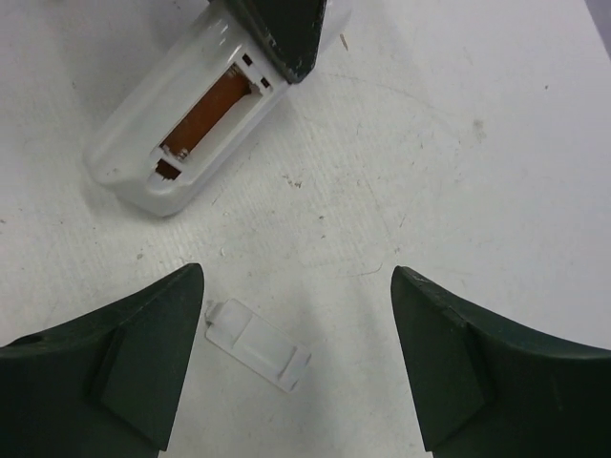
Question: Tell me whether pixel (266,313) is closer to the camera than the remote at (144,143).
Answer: No

